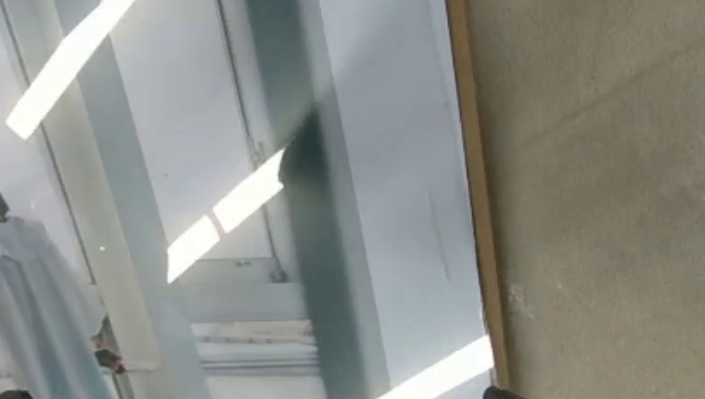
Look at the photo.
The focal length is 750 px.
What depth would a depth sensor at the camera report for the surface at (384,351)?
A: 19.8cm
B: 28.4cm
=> A
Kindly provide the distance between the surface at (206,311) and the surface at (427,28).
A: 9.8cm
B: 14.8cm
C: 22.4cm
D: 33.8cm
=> A
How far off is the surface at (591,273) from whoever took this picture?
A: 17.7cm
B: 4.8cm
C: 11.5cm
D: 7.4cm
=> A
